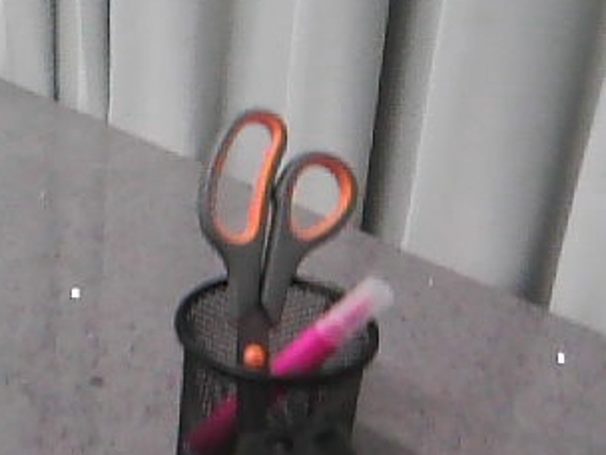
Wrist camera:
Is the point at (172, 98) nearer the camera than the point at (591, 162), or is it the reverse?

point at (591, 162)

Please estimate how far the point at (463, 94) lies from the point at (172, 98). Use inches. Number only.

10.6

what is distance between the point at (415, 124) and the point at (541, 82)
Use inches. Number only.

4.0

At what distance from the camera does the point at (415, 124) appear? Use inches. Number only.

27.4

